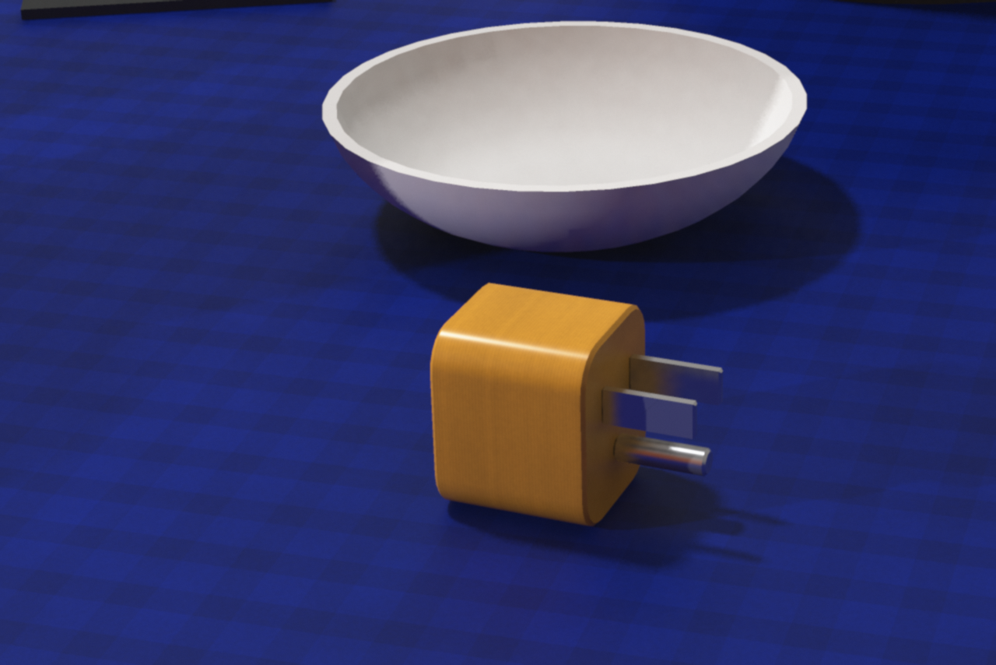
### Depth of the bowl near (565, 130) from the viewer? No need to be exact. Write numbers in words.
five hundred eighty-four millimetres

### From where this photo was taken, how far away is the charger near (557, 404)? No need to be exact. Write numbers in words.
four hundred twenty millimetres

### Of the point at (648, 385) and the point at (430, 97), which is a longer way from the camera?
the point at (430, 97)

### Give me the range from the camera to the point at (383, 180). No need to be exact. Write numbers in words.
five hundred twenty millimetres

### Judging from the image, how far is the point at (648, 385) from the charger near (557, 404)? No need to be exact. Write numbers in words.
twenty-two millimetres

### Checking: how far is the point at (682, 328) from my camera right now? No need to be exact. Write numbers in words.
five hundred two millimetres

